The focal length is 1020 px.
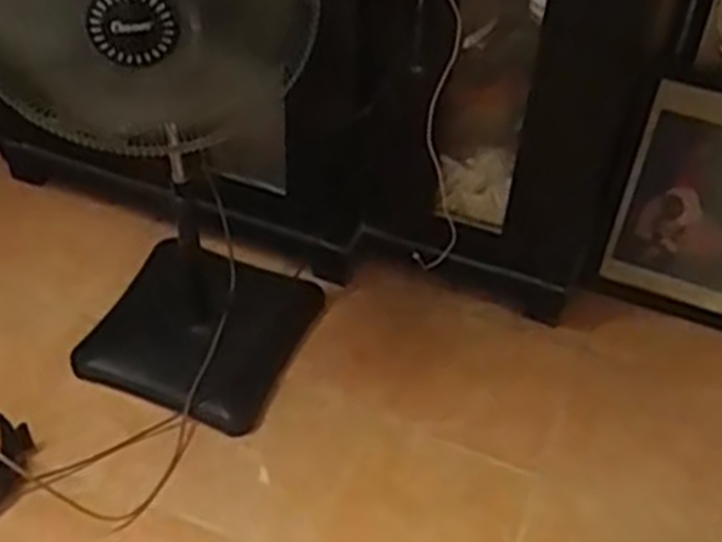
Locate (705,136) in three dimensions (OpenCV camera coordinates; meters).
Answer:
(0.619, -0.241, 1.829)

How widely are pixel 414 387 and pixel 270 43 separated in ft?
2.17

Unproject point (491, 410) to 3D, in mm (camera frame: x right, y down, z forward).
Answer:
(226, 243, 1765)

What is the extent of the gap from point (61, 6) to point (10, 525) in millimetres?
804

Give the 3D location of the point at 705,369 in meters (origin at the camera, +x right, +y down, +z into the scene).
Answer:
(0.613, 0.175, 1.814)

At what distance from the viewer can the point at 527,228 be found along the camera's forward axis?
1859mm

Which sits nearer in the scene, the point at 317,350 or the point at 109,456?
the point at 109,456

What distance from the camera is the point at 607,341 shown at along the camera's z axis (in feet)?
6.13

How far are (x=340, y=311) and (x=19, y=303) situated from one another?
592 mm

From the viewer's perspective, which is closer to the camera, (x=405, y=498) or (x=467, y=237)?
(x=405, y=498)

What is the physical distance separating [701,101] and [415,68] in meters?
0.56

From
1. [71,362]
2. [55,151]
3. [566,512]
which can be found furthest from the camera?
[55,151]

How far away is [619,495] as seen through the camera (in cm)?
163.2

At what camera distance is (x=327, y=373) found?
1826 millimetres

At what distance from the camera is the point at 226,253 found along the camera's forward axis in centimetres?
189.9

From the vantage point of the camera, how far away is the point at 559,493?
163.5 cm

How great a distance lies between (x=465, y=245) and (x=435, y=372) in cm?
23.5

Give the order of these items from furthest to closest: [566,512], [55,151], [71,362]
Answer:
[55,151] → [71,362] → [566,512]

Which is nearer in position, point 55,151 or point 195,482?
point 195,482

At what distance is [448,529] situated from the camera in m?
1.59

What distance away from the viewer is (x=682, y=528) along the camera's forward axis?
5.237ft

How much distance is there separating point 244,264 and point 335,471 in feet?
1.45

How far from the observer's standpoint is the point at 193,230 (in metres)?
1.92
